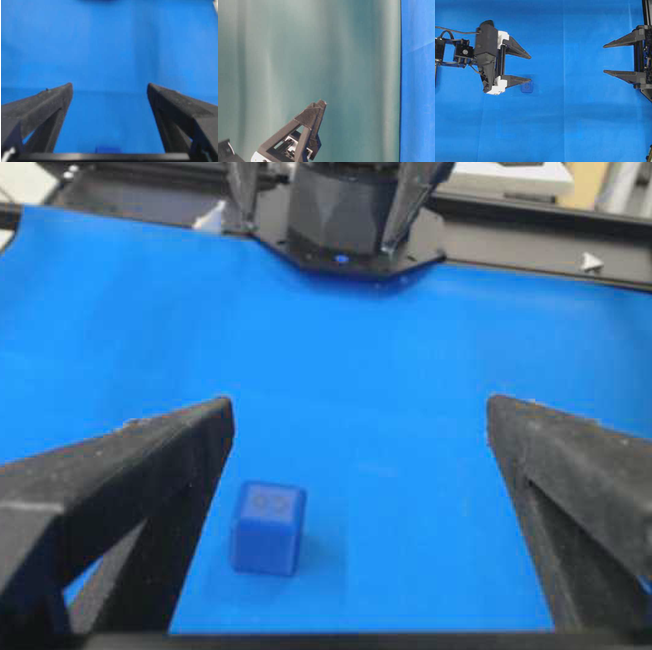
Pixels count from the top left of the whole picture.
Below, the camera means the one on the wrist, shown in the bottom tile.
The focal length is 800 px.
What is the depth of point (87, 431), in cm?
55.0
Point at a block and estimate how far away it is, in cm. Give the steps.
Location: (269, 526)
Edges: (262, 575), (273, 485)
Size in pixels = sqrt((273 - 262)^2 + (575 - 485)^2) = 91 px
Physical size ≈ 5.5 cm
Distance from the camera = focal length * physical size / size in pixels = 800 * 5.5 / 91 = 48.4 cm
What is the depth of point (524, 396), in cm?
65.2
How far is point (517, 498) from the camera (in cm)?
14.1
